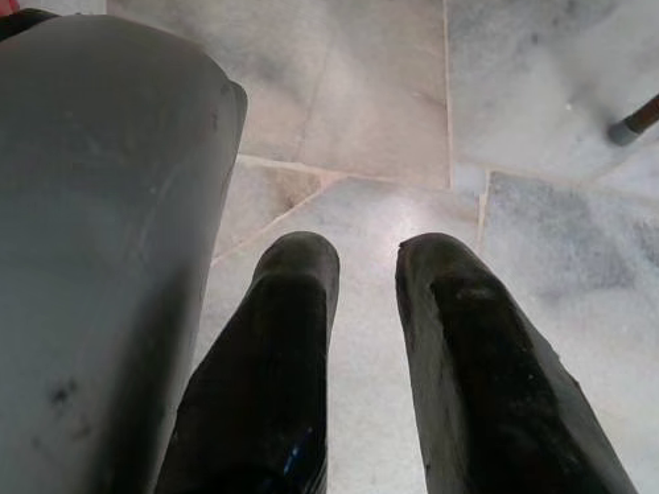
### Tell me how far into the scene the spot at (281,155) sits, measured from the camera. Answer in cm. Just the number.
49.2

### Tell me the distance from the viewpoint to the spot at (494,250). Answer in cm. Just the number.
53.6

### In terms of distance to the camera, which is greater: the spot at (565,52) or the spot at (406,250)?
spot at (565,52)

